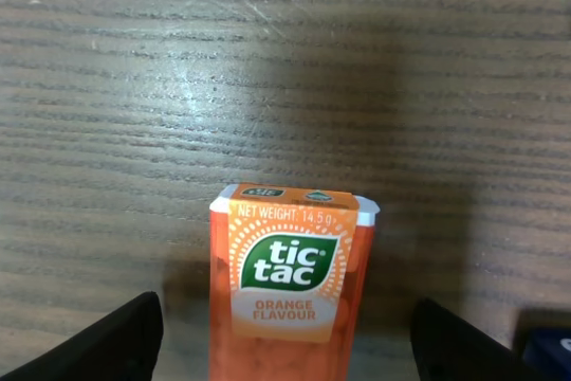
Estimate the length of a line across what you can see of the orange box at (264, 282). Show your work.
Real span ≈ 3.6 cm
Edges: (210, 282), (362, 283)
Span in pixels = √((362 − 210)² + (283 − 282)²) = 152 px
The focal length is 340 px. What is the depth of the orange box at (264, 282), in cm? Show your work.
Depth = focal length × real span ÷ span in pixels = 340 × 3.6 ÷ 152 = 8.1 cm
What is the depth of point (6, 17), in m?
0.083
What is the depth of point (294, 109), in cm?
8.7
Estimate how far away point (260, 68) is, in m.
0.085
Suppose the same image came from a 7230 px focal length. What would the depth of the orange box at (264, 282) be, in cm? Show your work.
Depth = focal length × real span ÷ span in pixels = 7230 × 3.6 ÷ 152 = 171.2 cm
